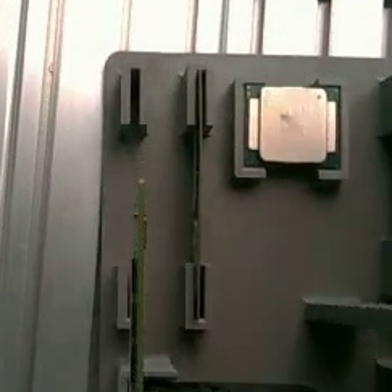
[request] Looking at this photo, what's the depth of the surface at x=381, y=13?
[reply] 41.3 cm
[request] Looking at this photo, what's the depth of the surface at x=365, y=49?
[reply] 40.6 cm
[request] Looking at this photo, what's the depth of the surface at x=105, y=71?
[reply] 37.4 cm
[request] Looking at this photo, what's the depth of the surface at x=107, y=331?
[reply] 35.1 cm
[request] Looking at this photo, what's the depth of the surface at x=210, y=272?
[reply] 36.1 cm
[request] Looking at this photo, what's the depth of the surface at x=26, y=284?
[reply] 35.3 cm
